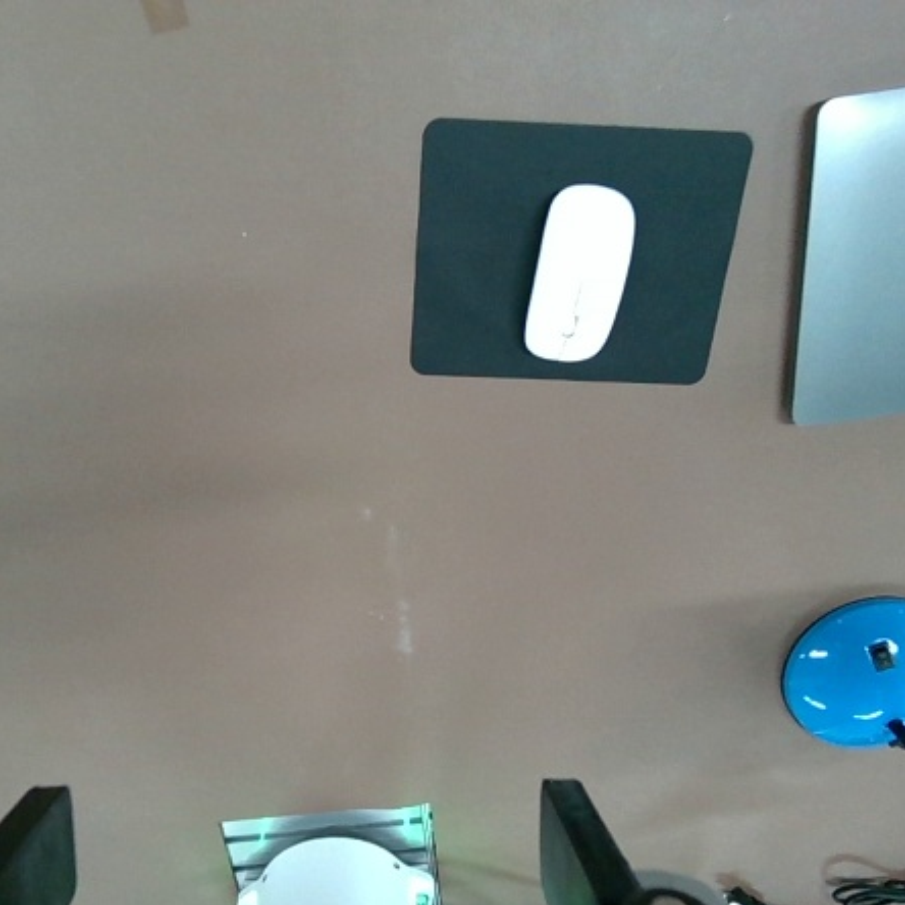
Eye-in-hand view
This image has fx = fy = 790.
Measure the width of the mouse from the image.
Options: 12 centimeters | 6 centimeters | 25 centimeters | 51 centimeters
6 centimeters
The mouse — depth?
Options: 182 centimeters | 347 centimeters | 50 centimeters | 95 centimeters
50 centimeters
What is the true length of the mouse, not its size in pixels?
Options: 11 centimeters | 5 centimeters | 24 centimeters | 2 centimeters
11 centimeters
